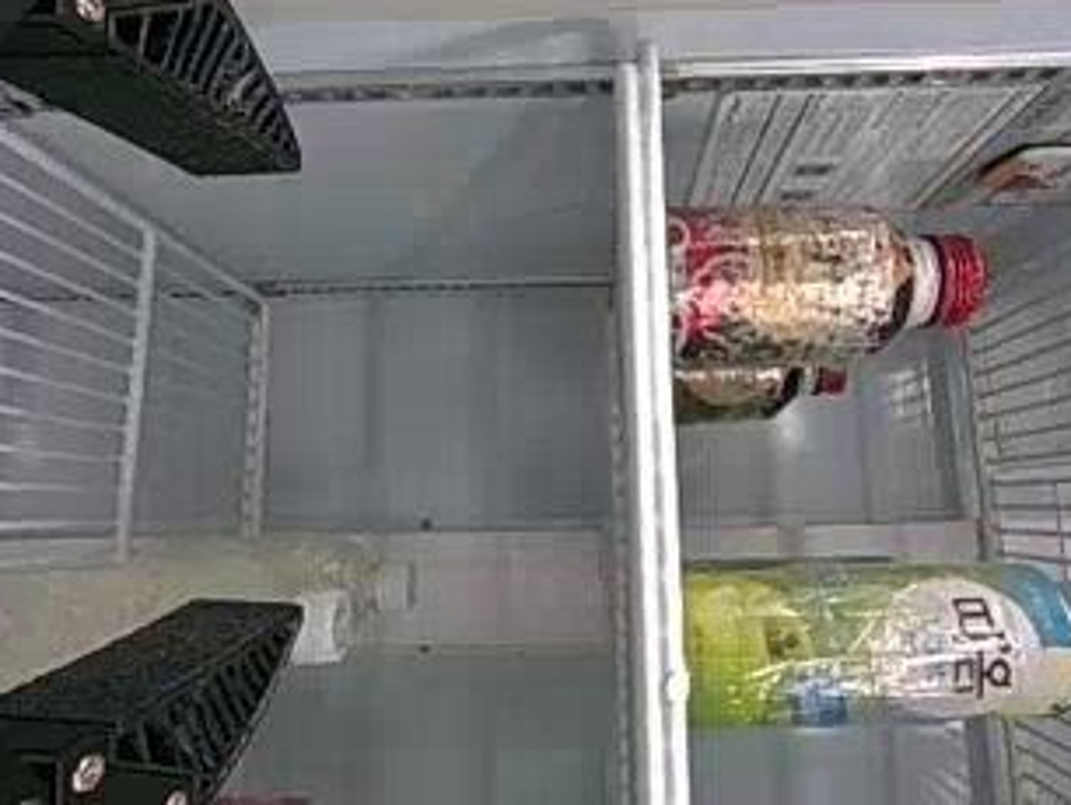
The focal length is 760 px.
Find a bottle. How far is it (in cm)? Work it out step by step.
Position in the image: (838, 642)
Opposite edges: (924, 565), (924, 719)
Size in the image = 719 - 565 = 154 px
True size: about 5.3 cm
Depth = focal length * true size / size in the image = 760 * 5.3 / 154 = 26.2 cm
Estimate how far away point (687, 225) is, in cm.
28.8
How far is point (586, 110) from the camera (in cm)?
33.7
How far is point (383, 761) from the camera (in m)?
0.556
